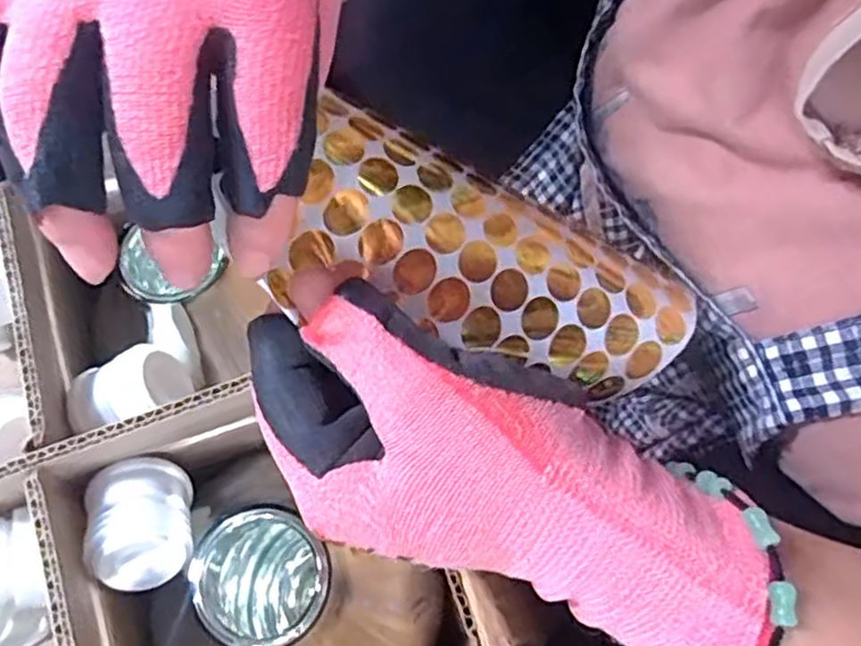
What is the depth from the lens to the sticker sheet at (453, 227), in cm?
22.2
